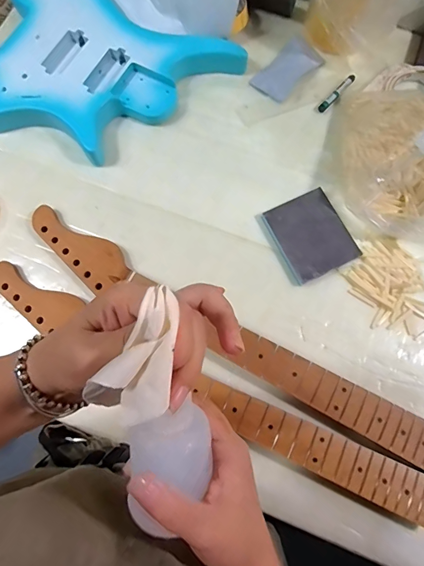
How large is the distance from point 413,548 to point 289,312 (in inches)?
12.38

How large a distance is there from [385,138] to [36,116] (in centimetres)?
52.0

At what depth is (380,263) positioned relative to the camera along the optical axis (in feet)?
1.77

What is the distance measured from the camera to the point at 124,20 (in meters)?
0.62

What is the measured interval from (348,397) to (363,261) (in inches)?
7.56

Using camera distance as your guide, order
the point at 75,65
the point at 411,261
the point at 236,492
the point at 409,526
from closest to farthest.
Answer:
1. the point at 236,492
2. the point at 409,526
3. the point at 411,261
4. the point at 75,65

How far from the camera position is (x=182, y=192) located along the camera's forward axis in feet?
1.90

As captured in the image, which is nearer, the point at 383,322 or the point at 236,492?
the point at 236,492

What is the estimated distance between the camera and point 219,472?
0.780 ft

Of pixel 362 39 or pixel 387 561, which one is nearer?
pixel 387 561

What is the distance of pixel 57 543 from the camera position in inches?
7.98

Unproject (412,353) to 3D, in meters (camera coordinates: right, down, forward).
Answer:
(0.270, 0.095, 0.514)

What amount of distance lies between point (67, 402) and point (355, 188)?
19.19 inches

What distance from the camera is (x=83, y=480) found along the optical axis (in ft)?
1.01

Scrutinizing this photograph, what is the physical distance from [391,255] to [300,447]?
11.49 inches

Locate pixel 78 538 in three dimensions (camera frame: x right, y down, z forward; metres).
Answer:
(-0.074, 0.142, 0.212)

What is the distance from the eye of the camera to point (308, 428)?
46.8 centimetres

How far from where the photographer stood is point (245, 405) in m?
0.47

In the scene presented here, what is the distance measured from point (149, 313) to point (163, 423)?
78 millimetres

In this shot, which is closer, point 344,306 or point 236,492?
point 236,492

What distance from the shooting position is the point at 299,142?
23.62 inches

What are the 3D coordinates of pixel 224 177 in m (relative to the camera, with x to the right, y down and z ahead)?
(0.018, -0.161, 0.582)

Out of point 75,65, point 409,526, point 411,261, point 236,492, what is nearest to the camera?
point 236,492
